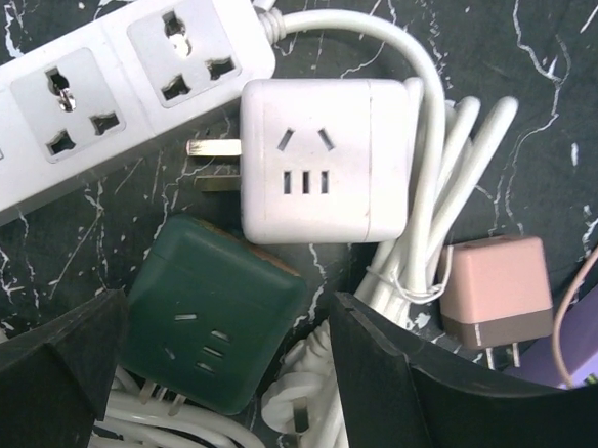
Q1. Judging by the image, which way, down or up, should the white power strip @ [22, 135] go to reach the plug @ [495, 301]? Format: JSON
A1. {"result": "down"}

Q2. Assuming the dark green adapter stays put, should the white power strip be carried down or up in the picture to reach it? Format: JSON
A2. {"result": "down"}

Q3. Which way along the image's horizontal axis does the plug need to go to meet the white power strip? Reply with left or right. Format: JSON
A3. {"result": "left"}

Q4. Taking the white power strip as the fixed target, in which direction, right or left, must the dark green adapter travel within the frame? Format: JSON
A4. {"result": "left"}

